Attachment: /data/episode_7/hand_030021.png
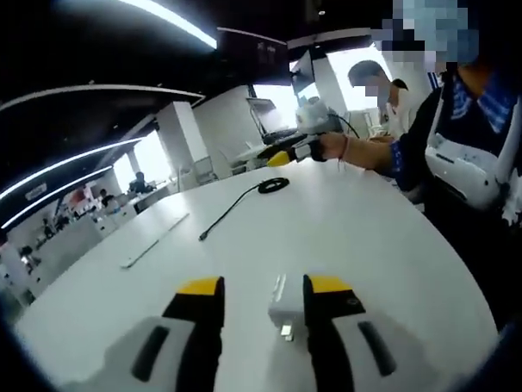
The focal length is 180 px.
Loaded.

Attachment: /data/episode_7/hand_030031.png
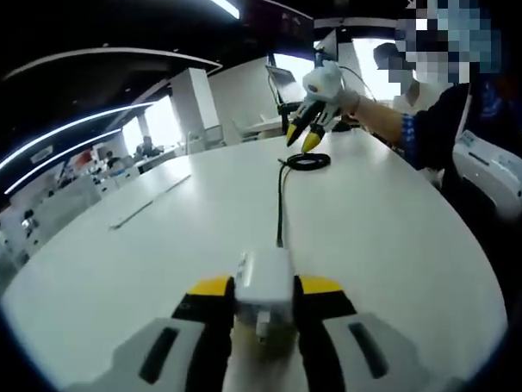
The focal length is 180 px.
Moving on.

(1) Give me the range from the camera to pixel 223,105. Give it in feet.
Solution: 15.7 feet
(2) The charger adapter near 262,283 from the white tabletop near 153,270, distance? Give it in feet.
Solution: 0.5 feet
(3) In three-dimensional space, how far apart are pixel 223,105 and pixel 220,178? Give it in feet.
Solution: 16.9 feet
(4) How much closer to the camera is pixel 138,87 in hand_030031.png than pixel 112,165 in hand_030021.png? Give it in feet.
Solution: 5.1 feet
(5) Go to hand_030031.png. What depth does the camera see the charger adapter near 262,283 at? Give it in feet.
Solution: 0.3 feet
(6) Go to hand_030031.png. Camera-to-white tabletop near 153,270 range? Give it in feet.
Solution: 0.6 feet
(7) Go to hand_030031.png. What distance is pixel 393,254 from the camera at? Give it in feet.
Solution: 0.4 feet
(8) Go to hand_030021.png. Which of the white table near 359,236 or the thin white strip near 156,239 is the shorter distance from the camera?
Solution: The white table
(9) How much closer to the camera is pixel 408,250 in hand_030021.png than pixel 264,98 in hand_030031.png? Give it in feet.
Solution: 13.8 feet
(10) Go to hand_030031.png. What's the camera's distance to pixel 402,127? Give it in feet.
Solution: 1.0 feet
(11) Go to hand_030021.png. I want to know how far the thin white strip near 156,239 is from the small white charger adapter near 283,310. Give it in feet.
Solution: 1.5 feet
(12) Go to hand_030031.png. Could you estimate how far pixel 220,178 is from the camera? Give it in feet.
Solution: 1.4 feet
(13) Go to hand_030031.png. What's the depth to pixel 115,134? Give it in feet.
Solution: 15.6 feet
